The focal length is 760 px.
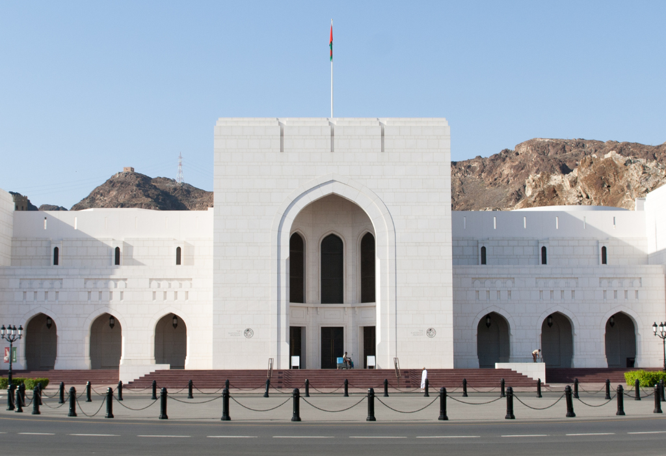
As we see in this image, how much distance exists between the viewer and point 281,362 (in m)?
33.1

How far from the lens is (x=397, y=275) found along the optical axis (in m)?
33.8

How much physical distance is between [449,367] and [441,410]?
15.0 metres

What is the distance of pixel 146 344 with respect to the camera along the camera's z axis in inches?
1401

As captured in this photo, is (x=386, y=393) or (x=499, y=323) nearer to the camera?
(x=386, y=393)

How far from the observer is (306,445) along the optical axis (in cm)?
1412

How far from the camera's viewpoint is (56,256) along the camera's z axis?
129ft

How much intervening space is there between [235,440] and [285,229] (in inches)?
771

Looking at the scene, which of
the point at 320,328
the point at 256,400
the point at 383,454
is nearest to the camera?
the point at 383,454

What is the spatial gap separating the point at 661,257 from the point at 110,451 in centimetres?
3230

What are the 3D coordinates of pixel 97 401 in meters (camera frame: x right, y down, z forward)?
(-7.53, 5.55, 24.36)

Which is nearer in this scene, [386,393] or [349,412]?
[349,412]

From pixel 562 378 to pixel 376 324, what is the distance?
8.55 m

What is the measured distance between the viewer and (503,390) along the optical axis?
1013 inches

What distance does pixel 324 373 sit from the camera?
31.4 metres

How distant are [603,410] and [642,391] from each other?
787 cm

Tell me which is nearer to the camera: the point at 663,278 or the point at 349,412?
the point at 349,412

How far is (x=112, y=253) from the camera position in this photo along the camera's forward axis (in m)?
38.9

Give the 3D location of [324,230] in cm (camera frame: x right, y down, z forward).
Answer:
(-43, 11, 3744)

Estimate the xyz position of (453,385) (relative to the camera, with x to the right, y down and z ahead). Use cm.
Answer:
(493, 642, 3109)

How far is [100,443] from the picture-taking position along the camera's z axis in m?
14.3

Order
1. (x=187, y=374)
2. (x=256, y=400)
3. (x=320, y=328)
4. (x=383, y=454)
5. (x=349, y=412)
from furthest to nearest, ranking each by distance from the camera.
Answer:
(x=320, y=328), (x=187, y=374), (x=256, y=400), (x=349, y=412), (x=383, y=454)

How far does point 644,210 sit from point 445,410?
26.4 metres
